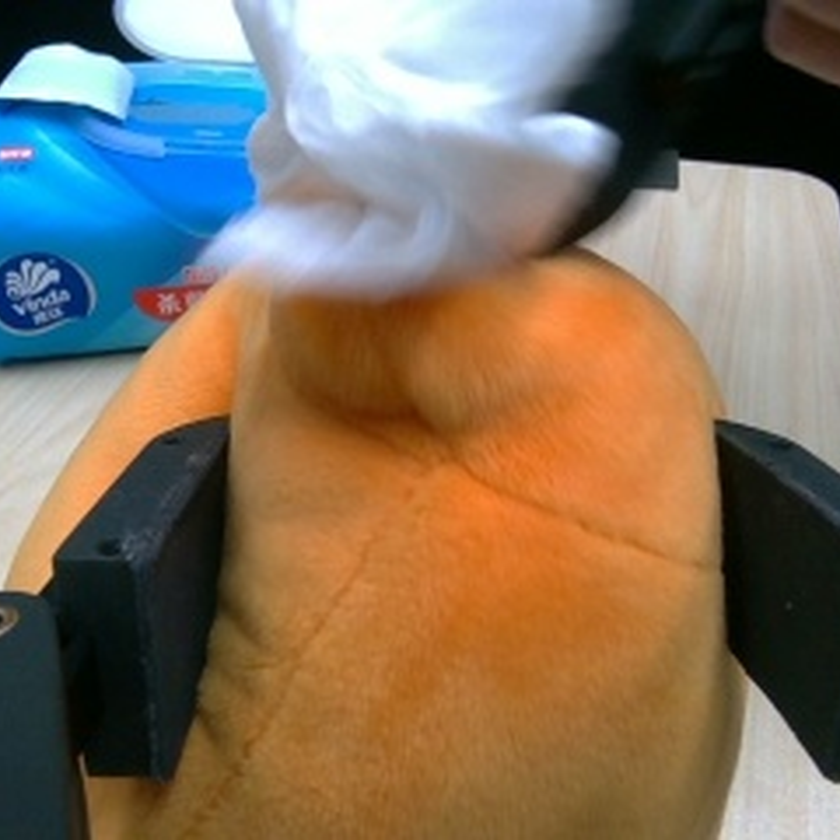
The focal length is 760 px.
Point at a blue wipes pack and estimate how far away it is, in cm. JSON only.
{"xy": [82, 183], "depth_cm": 24.5}
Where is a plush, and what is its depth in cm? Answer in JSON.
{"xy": [474, 684], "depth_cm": 7.0}
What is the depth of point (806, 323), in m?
0.284
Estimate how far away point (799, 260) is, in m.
0.318
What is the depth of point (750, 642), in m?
0.086
